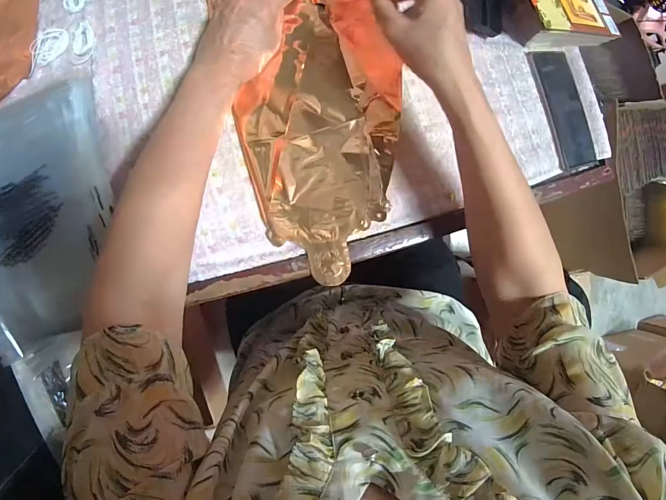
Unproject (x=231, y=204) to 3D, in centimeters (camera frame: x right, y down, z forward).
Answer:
(-10.1, -4.4, 36.4)

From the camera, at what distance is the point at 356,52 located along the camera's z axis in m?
0.365

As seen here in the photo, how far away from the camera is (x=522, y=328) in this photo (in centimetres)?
30.6

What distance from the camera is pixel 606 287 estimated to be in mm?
1328

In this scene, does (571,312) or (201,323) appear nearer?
(571,312)

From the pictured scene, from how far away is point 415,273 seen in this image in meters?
0.519

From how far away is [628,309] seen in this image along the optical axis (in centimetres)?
135.4

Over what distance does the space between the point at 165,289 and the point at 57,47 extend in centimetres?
34.0

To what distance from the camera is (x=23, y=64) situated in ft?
0.968

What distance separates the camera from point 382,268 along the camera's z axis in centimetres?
52.7

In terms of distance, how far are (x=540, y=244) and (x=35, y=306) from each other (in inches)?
19.84

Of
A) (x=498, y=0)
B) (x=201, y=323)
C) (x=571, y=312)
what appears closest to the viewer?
(x=571, y=312)

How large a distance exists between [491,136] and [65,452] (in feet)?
1.283

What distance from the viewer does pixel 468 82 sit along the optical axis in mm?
270

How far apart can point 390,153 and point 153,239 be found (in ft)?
0.784

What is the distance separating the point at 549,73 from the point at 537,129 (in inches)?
3.45

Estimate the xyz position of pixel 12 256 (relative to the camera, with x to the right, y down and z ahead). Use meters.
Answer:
(-0.343, 0.015, 0.297)

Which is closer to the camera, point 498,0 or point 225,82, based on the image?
point 225,82

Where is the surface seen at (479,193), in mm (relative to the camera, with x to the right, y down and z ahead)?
(127, -47, 307)

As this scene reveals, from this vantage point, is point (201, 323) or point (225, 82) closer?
point (225, 82)

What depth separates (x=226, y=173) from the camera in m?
0.362

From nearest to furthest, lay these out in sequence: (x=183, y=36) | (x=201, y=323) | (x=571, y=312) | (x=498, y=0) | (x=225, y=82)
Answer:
(x=571, y=312), (x=225, y=82), (x=183, y=36), (x=498, y=0), (x=201, y=323)

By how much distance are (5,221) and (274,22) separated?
361mm
